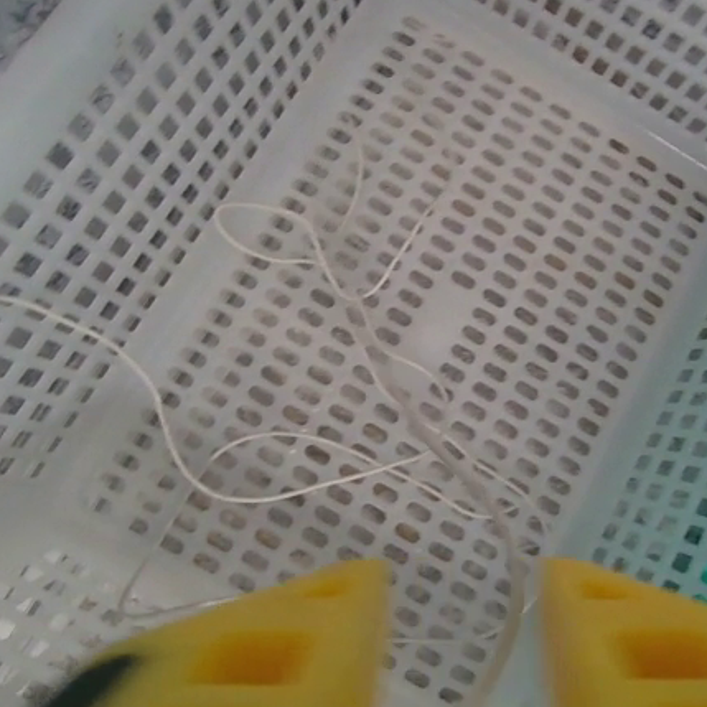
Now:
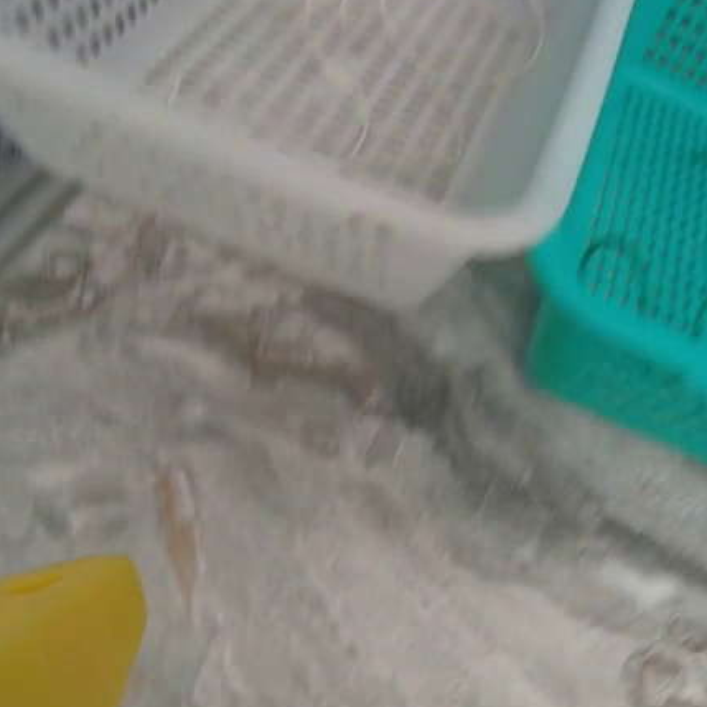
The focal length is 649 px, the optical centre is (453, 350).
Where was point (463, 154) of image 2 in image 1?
[581, 466]
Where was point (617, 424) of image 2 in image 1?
out of view
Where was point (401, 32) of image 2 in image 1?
[532, 226]
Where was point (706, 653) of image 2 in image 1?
out of view
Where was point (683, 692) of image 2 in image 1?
out of view
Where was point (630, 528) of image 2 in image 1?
out of view
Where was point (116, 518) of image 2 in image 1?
out of view
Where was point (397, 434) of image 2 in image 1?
out of view
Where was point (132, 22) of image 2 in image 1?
[165, 281]
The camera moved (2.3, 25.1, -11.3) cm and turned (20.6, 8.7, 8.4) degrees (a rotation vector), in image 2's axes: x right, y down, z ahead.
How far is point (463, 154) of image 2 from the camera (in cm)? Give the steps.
In image 1: (581, 466)
Lens distortion: small
Corrected for the turn = (581, 466) rotated by (-20.6, -8.7, -8.4) degrees = (526, 713)
Parallax in y = 713 − 154 = 559 px
Pixels from centre = 713 − 350 = 363 px
Depth = (focal length × move down − pixels from centre × move ahead) / parallax = (649 × 25.1 − 363 × (-11.3)) / 559 = (16289.9 − (-4101.9)) / 559 = 20391.8 / 559 = 36.5 cm
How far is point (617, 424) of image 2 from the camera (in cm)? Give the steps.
In image 1: out of view, so can't triangulate
Estimated depth ≈ 30.6 cm
